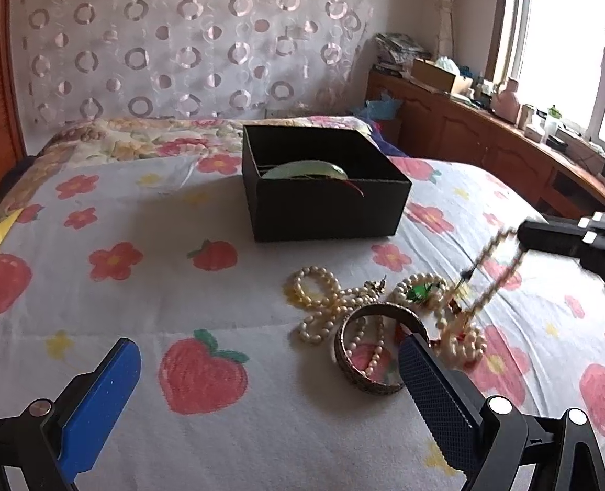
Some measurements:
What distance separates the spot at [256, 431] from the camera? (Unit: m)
0.137
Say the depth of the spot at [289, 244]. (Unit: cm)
25.6
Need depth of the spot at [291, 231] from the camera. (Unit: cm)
25.2
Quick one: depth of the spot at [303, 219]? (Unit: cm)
24.7
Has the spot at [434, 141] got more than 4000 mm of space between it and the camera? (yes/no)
No.
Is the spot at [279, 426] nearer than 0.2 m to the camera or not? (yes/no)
Yes.
